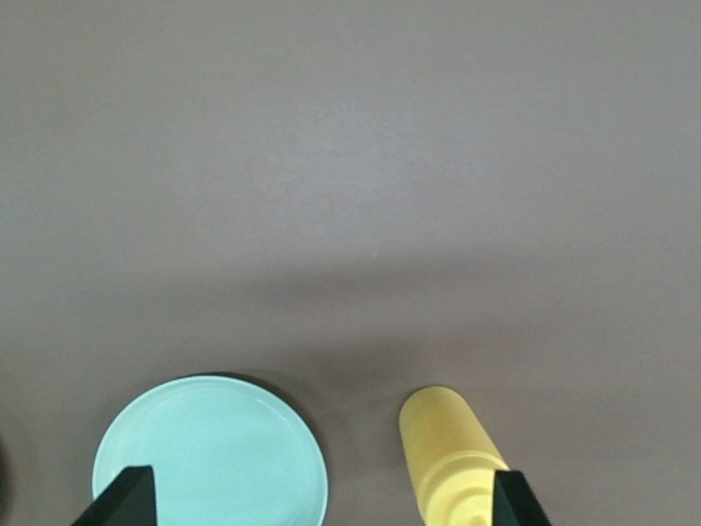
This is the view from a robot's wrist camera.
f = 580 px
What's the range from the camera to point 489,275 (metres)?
0.493 metres
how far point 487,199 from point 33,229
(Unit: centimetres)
38.7 centimetres
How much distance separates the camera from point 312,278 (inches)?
19.5 inches
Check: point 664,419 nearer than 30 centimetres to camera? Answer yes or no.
No
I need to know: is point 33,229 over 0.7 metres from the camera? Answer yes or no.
No
